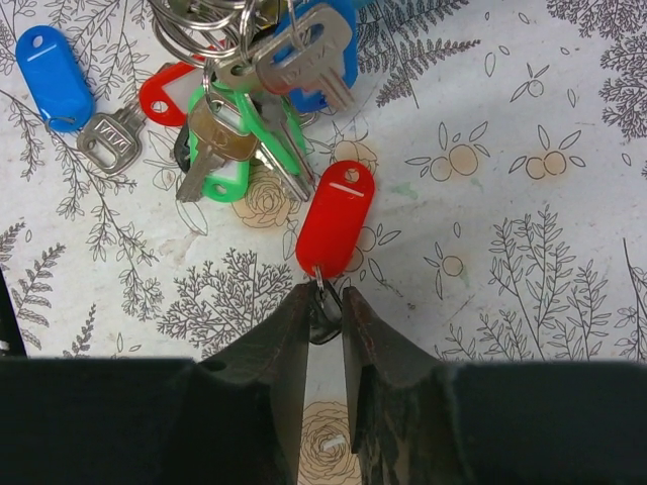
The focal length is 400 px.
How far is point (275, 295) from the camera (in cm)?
15.9
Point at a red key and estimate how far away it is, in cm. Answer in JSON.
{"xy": [327, 241], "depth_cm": 15.4}
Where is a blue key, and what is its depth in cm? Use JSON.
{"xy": [62, 95], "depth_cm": 15.9}
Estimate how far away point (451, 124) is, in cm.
15.9
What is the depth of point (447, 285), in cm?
15.7
